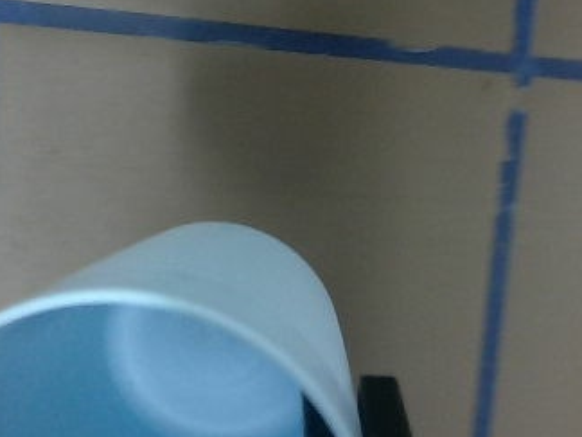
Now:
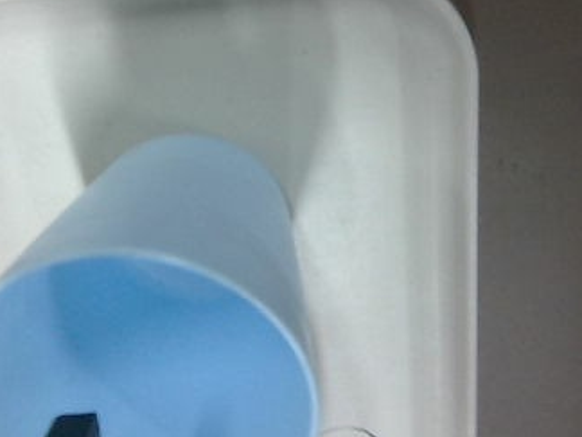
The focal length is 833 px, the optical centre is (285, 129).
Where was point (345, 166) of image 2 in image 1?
out of view
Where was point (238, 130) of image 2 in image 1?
out of view
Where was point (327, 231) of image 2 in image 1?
out of view
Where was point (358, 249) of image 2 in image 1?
out of view
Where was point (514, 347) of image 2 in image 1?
out of view
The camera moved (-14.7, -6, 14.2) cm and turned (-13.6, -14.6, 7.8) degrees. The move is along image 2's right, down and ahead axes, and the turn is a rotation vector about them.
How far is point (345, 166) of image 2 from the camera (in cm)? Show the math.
Match in image 1: out of view, so can't triangulate
Estimated depth: about 23.7 cm
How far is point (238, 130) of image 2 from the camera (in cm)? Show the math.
Match in image 1: out of view, so can't triangulate
Estimated depth: about 23.4 cm
